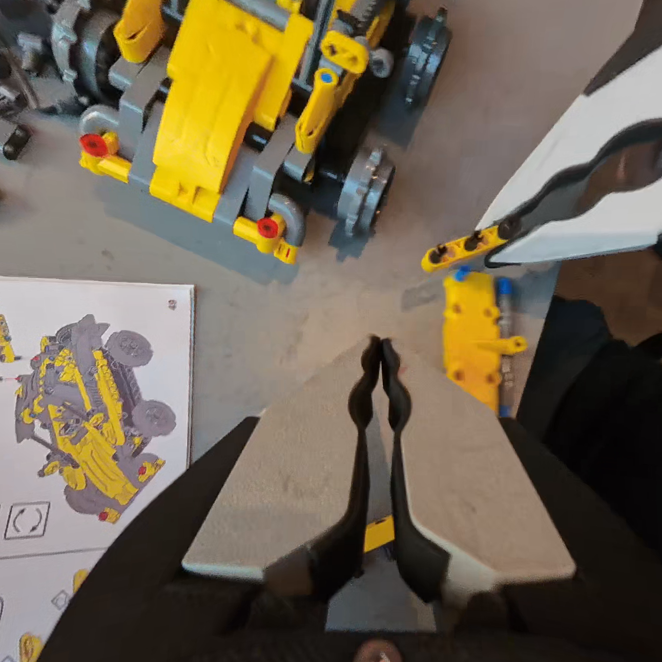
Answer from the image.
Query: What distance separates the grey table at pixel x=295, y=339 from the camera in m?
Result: About 0.184 metres.
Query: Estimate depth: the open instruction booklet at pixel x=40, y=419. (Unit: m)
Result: About 0.163 metres.
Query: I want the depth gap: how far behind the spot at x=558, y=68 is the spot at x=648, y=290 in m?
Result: About 0.782 metres.
